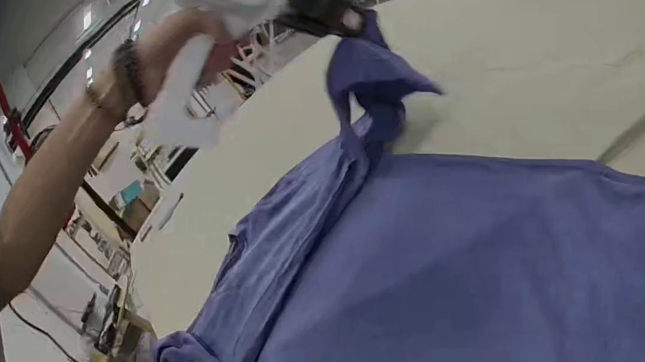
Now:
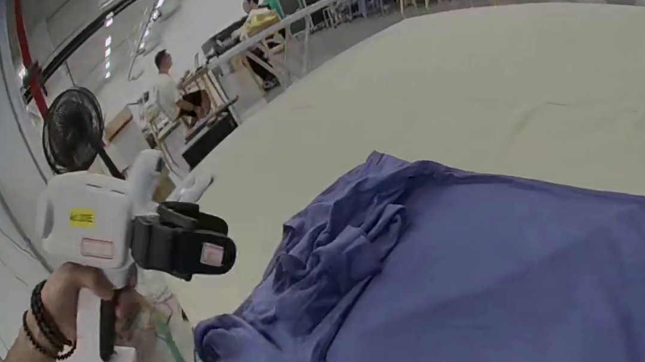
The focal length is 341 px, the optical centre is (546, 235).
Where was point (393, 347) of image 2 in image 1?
[311, 357]
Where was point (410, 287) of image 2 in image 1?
[329, 289]
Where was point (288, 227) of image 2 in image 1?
[232, 236]
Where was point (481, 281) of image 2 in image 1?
[397, 277]
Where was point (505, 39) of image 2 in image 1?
[461, 12]
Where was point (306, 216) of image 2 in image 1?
[248, 222]
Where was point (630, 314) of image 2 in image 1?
[566, 309]
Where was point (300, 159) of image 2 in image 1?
[254, 162]
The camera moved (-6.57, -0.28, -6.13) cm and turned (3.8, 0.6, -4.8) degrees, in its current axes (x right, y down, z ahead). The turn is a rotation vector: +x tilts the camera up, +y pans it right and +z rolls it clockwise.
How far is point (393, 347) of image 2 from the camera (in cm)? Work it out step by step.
In image 1: (311, 357)
Lens distortion: too large to triangulate
Depth ≈ 28.0 cm
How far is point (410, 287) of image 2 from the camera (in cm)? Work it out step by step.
In image 1: (329, 289)
Lens distortion: too large to triangulate
Depth ≈ 32.2 cm
